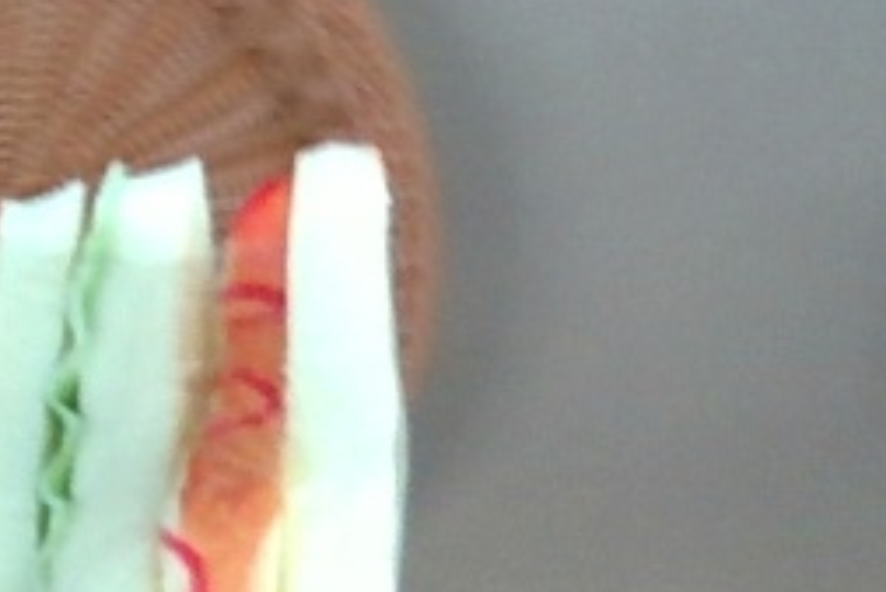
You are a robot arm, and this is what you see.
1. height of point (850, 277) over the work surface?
0.0 centimeters
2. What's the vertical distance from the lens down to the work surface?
49.1 centimeters
